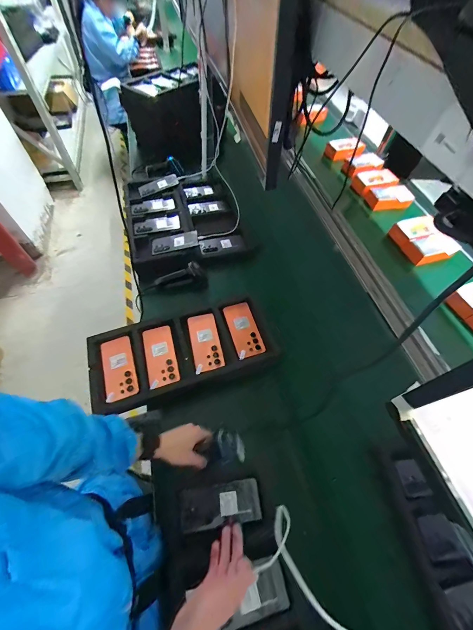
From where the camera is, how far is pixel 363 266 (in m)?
0.985

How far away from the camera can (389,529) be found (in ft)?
2.056

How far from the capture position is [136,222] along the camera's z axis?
103.6cm

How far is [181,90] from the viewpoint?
1288mm

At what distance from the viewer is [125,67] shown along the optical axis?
5.969ft

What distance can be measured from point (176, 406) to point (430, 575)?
2.146 ft

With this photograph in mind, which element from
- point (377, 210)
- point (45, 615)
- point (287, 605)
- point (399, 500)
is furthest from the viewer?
point (377, 210)

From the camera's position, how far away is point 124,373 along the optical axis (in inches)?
26.29

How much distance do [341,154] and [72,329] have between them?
2083 mm

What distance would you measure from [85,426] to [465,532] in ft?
1.622

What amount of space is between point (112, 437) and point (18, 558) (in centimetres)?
20.6

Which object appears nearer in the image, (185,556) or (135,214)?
(185,556)

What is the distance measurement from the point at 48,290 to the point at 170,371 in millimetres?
1677

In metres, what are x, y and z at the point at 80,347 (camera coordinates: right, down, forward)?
(-1.185, 0.247, 1.984)

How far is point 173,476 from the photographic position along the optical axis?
581mm

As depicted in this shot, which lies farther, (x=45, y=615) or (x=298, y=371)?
(x=298, y=371)

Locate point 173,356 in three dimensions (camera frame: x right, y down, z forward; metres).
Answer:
(-0.169, 0.111, 0.697)

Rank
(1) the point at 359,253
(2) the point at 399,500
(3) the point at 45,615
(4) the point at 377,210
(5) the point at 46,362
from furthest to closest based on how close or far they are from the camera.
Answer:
(5) the point at 46,362, (4) the point at 377,210, (1) the point at 359,253, (2) the point at 399,500, (3) the point at 45,615

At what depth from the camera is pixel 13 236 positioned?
1.749 m

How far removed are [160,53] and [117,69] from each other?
45.9cm

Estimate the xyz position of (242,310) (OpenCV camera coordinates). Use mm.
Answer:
(18, -12, 779)

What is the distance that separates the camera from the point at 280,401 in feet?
2.332

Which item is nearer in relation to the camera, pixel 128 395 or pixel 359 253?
pixel 128 395
